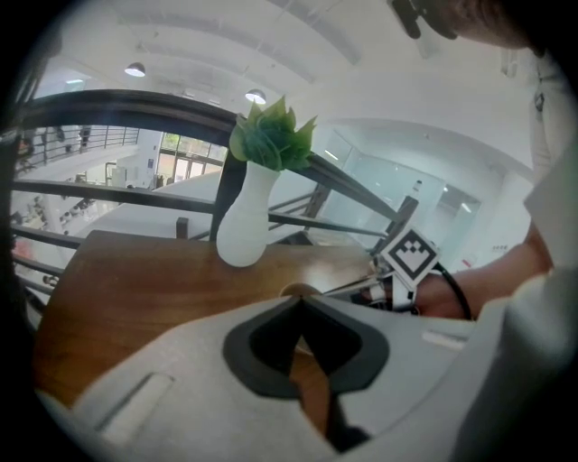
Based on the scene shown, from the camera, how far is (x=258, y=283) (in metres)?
0.257

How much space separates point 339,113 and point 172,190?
9.645ft

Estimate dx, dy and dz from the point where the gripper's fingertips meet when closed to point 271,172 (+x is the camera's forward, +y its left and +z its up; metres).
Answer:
(0.093, 0.048, 0.141)

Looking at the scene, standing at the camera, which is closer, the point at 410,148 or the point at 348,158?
the point at 410,148

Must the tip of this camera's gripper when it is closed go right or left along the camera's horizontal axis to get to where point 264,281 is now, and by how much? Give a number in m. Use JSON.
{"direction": "left", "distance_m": 0.077}

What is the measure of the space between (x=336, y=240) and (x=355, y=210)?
1.432 meters

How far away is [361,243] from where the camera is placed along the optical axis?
3639mm

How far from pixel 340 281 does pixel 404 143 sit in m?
4.186

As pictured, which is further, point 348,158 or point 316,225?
point 348,158

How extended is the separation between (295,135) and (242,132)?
0.078m

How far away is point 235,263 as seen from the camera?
0.241m

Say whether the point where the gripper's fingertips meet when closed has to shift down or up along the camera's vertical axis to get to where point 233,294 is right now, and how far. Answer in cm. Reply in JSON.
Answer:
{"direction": "down", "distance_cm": 6.3}

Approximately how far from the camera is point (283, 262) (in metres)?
0.352

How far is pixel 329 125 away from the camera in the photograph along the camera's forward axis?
9.261 feet

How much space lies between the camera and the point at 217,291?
0.660 ft

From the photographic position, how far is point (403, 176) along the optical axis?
2806mm

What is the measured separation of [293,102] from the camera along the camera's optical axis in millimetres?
3313

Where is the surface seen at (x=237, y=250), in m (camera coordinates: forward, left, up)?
(0.230, 0.107, -0.039)

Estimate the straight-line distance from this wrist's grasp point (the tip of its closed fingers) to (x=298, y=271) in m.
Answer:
0.240

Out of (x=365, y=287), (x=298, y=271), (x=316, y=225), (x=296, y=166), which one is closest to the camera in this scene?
(x=365, y=287)

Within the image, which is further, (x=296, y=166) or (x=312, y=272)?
(x=312, y=272)

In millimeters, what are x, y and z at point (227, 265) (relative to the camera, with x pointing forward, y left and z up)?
(260, 146, -78)

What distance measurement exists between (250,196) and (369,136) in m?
4.767

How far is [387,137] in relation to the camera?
2951 millimetres

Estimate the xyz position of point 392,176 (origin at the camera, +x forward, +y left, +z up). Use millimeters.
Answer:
(3033, -2501, 1370)

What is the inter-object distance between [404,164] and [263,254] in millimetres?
4007

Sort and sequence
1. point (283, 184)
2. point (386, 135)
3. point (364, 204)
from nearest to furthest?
1. point (364, 204)
2. point (283, 184)
3. point (386, 135)
